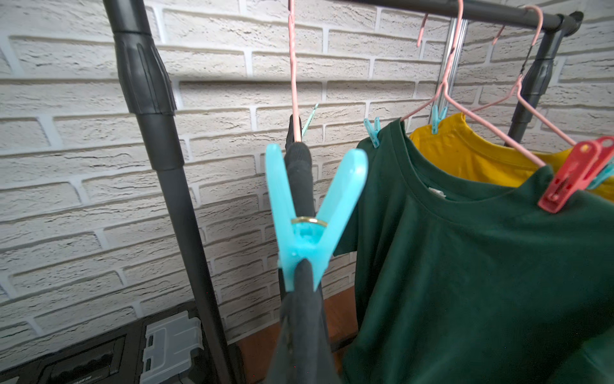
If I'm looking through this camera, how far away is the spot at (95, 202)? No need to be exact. That's 39 centimeters.
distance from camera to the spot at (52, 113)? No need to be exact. The camera is 32 centimeters from the spot at (52, 113).
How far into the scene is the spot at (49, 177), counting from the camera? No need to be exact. The depth is 35 centimeters.
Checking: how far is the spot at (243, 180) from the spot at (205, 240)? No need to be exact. Around 16 centimeters, point to point.
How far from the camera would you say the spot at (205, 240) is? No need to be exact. Maybe 51 centimeters.
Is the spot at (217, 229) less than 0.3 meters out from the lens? no
